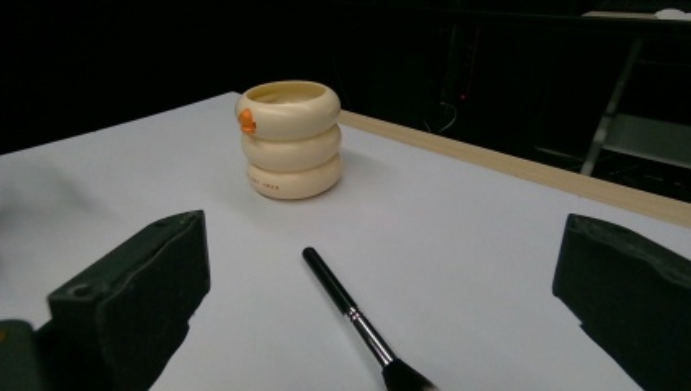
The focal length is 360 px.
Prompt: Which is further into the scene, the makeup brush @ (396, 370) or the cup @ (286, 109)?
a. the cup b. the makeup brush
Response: a

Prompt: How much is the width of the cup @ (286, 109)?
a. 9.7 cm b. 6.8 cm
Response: a

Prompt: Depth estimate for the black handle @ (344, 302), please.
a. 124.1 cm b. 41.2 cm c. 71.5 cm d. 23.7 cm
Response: d

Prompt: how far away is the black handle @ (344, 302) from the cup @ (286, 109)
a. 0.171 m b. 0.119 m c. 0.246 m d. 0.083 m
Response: a

